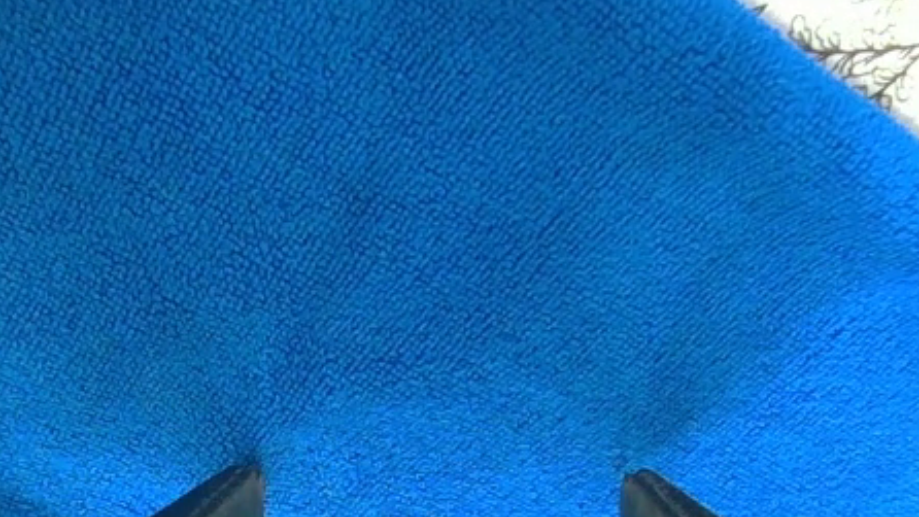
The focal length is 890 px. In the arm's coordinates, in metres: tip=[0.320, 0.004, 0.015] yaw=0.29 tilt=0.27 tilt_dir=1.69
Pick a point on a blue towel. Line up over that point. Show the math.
Blue towel: pixel (363, 196)
Where the gripper would land: (438, 450)
Gap right in the image ≈ -0.011 m
Gap up in the image ≈ 0.048 m
Image right, in the arm's axes = (cos(yaw), sin(yaw)) = (cos(0.29), sin(0.29)) = (0.958, 0.286)
Image up, in the arm's axes = (-sin(yaw), cos(yaw)) = (-0.286, 0.958)
Move = gap right × image right + gap up × image up = -0.011 × (0.958, 0.286) + 0.048 × (-0.286, 0.958) = (-0.024, 0.043) m
Target = tip + move = (0.320, 0.004) + (-0.024, 0.043) = (0.296, 0.047) m
Length of the move = √((-0.024)² + 0.043²) = 0.049 m
Lined up already (within 0.02 m)? 0.049 ≥ 0.02, so no
